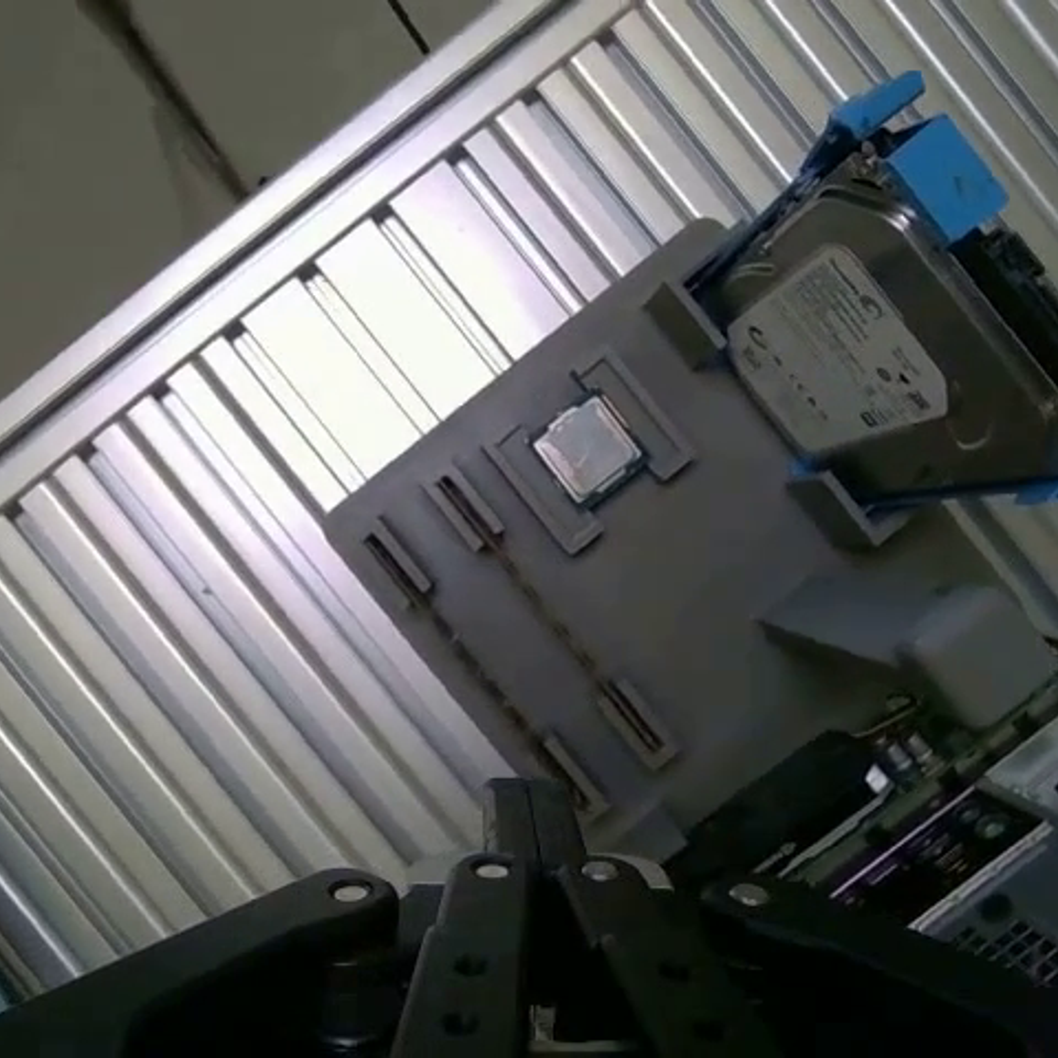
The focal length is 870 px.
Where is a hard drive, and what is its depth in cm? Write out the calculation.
Location: (920, 364)
Opposite edges: (792, 196), (1015, 484)
Span in the image = sqrt((1015 - 792)^2 + (484 - 196)^2) = 364 px
Real span: about 10.2 cm
Depth = focal length * real span / span in the image = 870 * 10.2 / 364 = 24.4 cm
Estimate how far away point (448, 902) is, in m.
0.100
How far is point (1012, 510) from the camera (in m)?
0.362
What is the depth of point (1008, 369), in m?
0.213
